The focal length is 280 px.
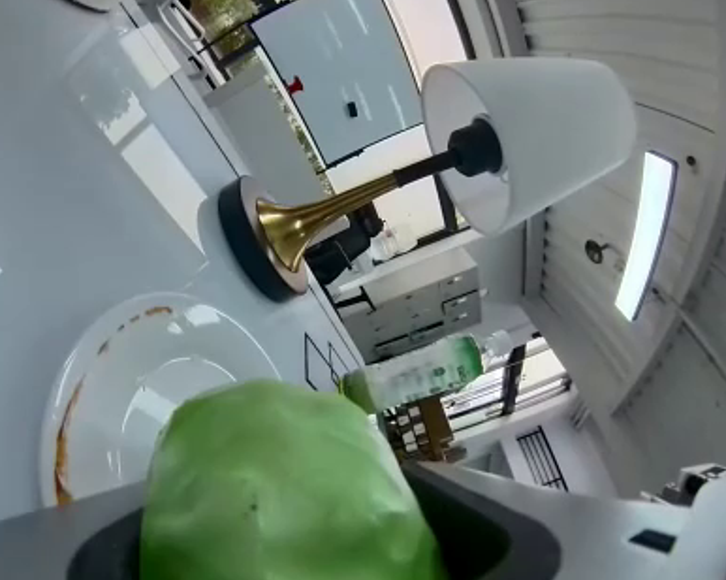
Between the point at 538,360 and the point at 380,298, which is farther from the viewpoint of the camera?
the point at 538,360

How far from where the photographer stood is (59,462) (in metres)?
0.042

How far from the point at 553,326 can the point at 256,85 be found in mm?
4142

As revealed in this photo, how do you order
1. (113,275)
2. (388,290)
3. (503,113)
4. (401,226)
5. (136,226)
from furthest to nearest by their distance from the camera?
(388,290) > (401,226) > (503,113) > (136,226) > (113,275)

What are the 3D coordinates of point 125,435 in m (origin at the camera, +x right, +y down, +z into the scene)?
(-0.081, 0.049, 0.068)

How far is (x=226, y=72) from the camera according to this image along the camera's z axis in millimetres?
2055

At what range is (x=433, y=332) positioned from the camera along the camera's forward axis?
343.8cm

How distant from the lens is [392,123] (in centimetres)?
208.4

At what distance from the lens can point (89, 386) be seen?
0.205 feet

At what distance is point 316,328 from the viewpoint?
35.4 cm

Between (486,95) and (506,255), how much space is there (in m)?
3.765

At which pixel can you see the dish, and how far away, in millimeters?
(125, 405), 74 millimeters

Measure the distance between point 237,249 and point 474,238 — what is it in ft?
11.385

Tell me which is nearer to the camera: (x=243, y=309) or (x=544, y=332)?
(x=243, y=309)

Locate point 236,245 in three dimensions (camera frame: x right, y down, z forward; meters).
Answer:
(-0.098, -0.037, 0.209)

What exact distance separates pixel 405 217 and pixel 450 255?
2.194 feet

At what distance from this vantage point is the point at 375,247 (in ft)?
9.094

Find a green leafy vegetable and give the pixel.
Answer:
[286, 554]

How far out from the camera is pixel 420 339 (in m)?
3.482
